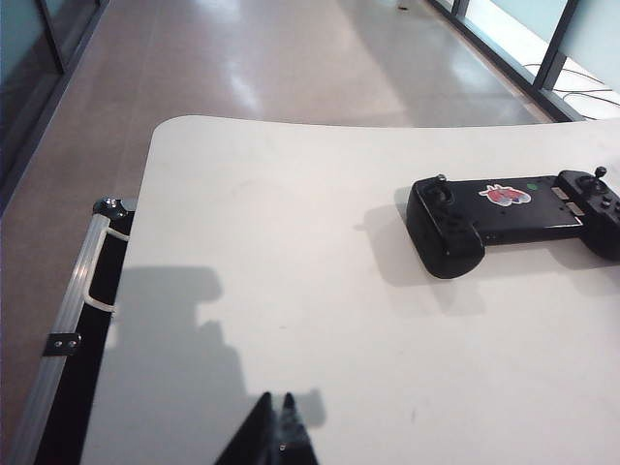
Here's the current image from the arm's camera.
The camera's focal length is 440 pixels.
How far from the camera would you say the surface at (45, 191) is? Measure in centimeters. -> The camera is 140.9 centimeters from the surface at (45, 191).
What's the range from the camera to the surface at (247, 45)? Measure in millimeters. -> The depth is 2328 millimeters.
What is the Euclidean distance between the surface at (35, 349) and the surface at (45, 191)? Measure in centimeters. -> It comes to 59.7 centimeters.
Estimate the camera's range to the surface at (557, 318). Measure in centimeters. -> 38.4 centimeters.
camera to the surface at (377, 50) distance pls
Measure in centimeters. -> About 241.1 centimeters.
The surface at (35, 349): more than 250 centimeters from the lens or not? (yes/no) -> No
